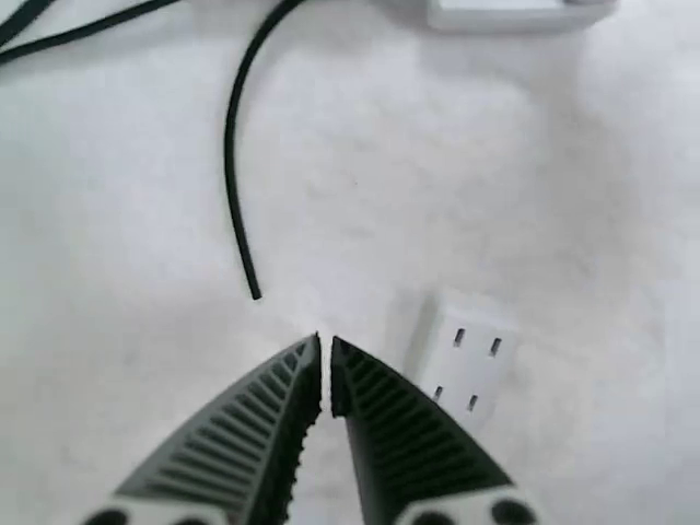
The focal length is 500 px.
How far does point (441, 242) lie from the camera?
15.1 centimetres

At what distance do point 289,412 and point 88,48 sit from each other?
0.346 ft

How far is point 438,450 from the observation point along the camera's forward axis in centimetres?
9.2

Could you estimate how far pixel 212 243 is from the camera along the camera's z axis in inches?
5.92

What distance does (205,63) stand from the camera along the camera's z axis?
13.0 centimetres

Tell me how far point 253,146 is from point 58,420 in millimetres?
124

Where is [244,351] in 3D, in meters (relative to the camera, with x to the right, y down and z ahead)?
(-0.031, 0.032, 0.166)

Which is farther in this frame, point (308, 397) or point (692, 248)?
point (692, 248)

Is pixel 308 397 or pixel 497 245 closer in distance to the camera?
pixel 308 397

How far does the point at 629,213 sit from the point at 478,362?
6.5 cm

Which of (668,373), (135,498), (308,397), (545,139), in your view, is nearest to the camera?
(135,498)

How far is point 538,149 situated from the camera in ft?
0.46

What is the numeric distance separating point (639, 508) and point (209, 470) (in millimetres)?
183

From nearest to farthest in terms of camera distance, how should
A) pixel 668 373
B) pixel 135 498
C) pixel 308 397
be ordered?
1. pixel 135 498
2. pixel 308 397
3. pixel 668 373

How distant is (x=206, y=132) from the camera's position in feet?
0.45

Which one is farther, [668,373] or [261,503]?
[668,373]

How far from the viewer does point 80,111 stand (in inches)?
5.33

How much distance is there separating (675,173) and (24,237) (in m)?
0.19

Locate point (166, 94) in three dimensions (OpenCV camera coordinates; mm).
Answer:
(-46, -43, 133)

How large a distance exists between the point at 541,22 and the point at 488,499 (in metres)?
0.11

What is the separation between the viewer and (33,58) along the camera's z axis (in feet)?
0.43

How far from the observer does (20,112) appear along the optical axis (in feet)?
0.45

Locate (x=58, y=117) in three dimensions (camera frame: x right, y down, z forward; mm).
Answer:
(-76, -38, 136)
